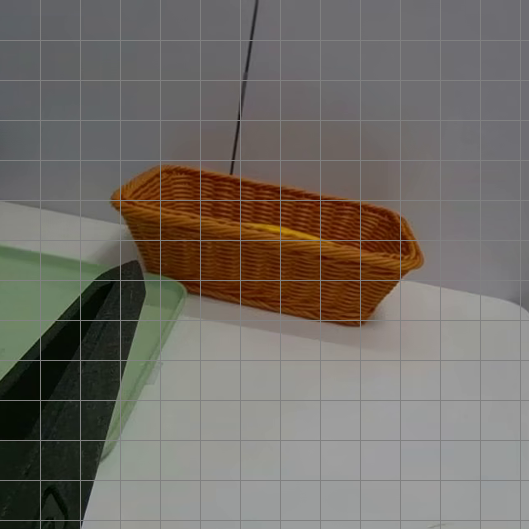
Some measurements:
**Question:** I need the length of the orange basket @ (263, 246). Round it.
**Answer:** 26 centimetres.

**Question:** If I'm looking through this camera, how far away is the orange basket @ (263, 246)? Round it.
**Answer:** 48 centimetres.

